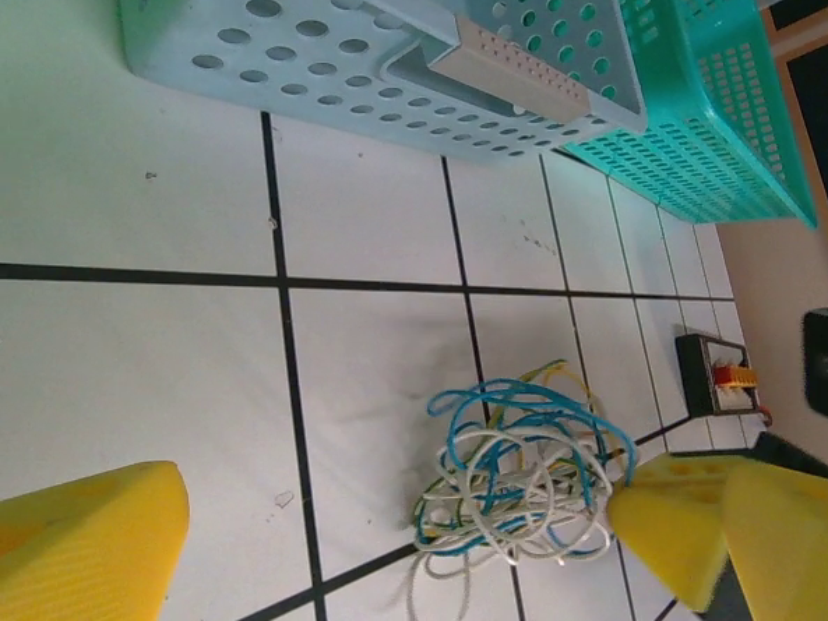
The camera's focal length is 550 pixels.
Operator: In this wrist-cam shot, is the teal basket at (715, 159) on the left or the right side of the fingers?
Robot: right
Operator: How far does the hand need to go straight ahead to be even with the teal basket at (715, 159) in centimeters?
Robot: 30.0
